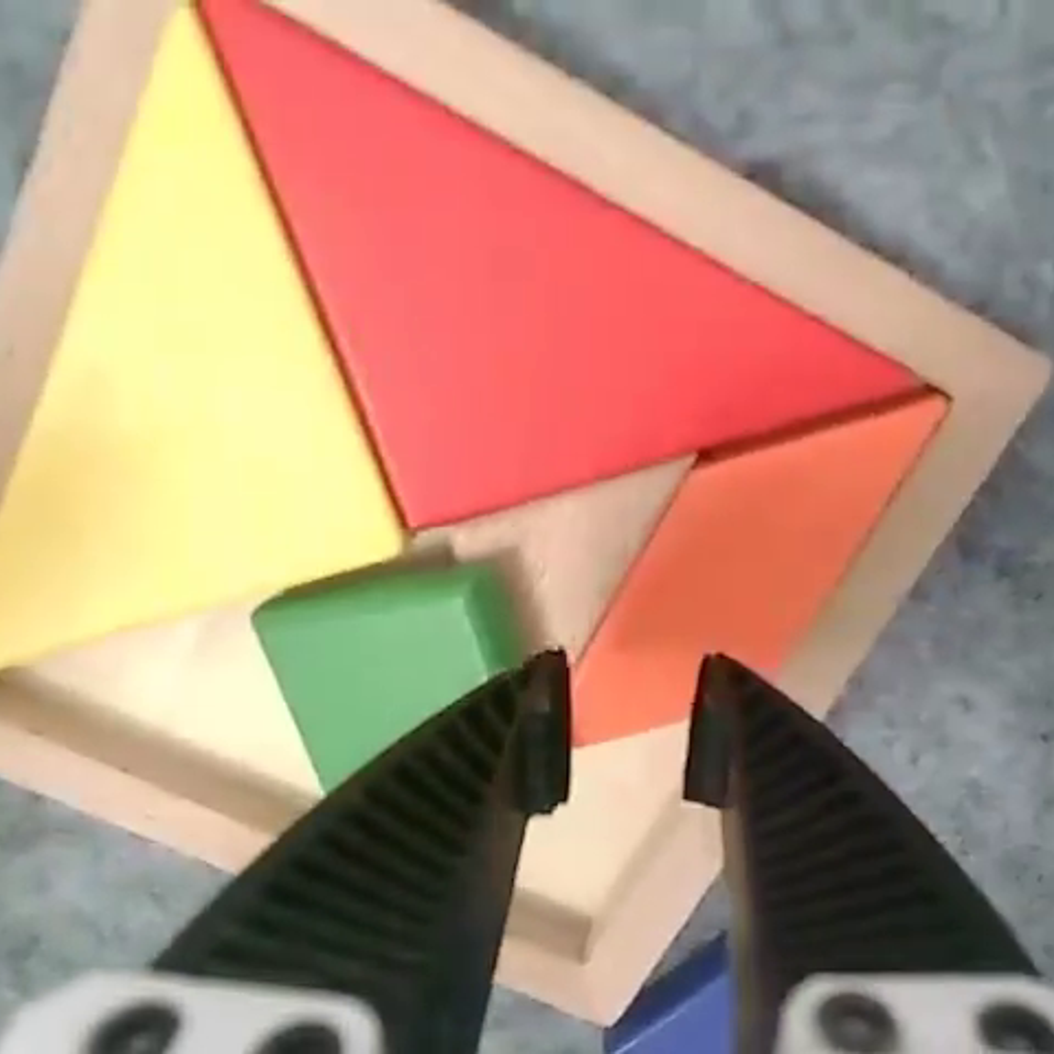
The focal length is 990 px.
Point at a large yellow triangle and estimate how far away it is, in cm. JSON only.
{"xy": [167, 440], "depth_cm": 12.9}
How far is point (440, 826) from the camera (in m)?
0.095
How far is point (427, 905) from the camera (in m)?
0.086
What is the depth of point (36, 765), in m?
0.145
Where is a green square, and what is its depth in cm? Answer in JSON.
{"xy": [374, 657], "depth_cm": 13.6}
